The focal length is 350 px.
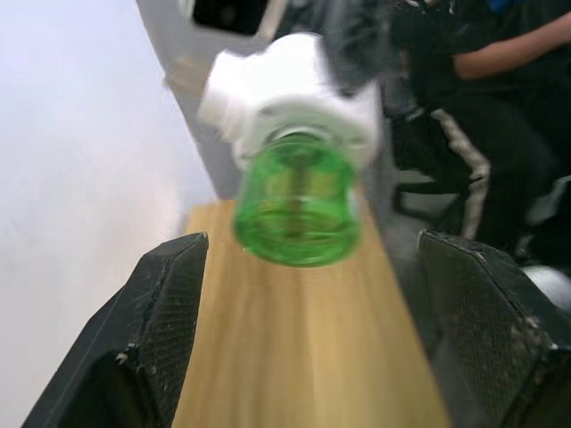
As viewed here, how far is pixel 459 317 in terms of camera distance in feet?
0.26

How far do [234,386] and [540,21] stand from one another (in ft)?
3.67

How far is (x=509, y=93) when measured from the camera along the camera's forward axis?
0.94 metres

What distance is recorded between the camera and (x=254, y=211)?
0.335 feet

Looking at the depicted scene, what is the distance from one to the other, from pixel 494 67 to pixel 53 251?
1067 millimetres

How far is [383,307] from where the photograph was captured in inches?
14.02

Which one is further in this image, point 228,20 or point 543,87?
point 543,87

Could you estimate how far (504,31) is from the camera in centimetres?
91.6

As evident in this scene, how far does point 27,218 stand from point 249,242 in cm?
26.9

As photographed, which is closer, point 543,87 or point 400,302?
point 400,302

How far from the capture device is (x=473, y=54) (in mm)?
918

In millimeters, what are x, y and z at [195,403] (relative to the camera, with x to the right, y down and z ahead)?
(-83, 179, 326)

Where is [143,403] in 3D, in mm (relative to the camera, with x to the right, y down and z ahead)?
(-25, 34, 61)

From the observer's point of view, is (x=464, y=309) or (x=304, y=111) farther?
(x=304, y=111)

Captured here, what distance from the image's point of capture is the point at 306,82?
0.12m

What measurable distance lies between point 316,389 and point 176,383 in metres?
0.27

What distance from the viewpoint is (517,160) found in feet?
2.92

